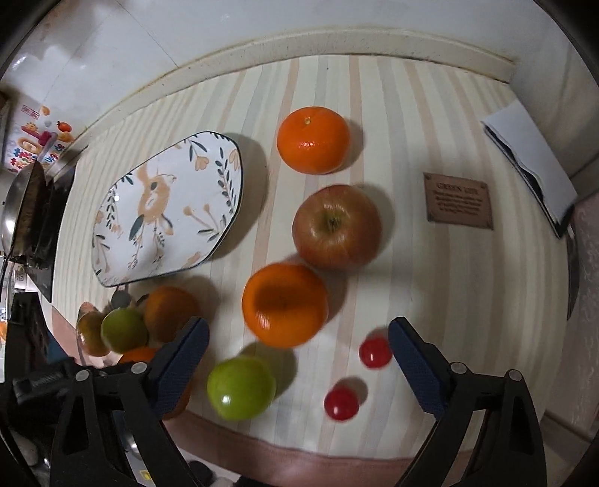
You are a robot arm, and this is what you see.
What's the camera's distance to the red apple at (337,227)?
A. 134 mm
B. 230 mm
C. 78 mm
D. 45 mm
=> A. 134 mm
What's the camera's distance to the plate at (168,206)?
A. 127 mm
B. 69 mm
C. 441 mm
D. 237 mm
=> D. 237 mm
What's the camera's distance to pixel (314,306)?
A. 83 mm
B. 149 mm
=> B. 149 mm
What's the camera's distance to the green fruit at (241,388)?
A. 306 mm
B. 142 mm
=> B. 142 mm
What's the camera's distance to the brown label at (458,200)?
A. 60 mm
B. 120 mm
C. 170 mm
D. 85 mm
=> C. 170 mm
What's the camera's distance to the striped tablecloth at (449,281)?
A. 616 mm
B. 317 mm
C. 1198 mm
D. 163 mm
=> D. 163 mm
